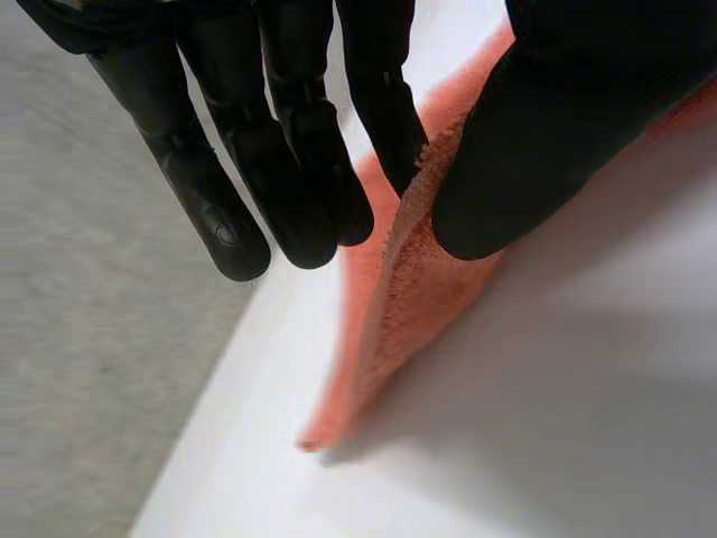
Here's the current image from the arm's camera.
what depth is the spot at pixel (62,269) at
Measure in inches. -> Approx. 17.5 in.
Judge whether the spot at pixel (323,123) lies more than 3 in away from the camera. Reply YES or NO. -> YES.
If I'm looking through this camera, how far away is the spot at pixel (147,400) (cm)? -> Approx. 46.7 cm.
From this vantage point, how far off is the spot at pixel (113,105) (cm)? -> Approx. 49.1 cm.
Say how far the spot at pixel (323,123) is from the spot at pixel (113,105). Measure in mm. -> Approx. 460 mm.
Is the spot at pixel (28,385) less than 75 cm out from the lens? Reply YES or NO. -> YES.
